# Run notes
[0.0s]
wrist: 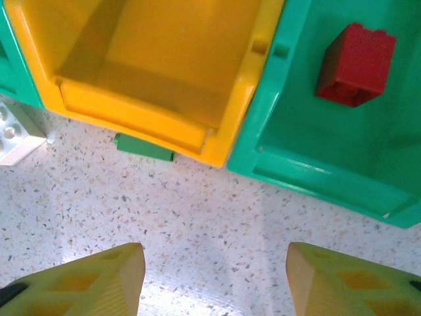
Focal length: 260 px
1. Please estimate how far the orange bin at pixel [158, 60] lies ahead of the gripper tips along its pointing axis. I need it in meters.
0.136 metres.
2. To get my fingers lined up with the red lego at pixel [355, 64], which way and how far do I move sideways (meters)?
Right by 0.087 metres.
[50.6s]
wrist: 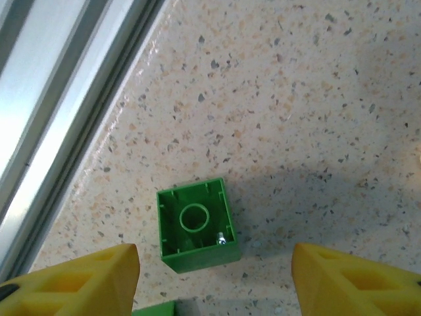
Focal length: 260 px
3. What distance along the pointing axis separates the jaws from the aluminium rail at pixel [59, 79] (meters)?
0.055 metres.
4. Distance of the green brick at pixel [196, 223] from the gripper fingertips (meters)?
0.031 metres.
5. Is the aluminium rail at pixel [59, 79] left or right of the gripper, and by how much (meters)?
Left by 0.072 metres.
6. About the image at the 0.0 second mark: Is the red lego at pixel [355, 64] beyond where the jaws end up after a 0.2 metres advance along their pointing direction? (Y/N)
N.
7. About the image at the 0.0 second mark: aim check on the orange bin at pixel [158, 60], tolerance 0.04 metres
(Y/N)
N.
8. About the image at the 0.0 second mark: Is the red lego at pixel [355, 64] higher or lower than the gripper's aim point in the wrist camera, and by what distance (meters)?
Up by 0.056 metres.
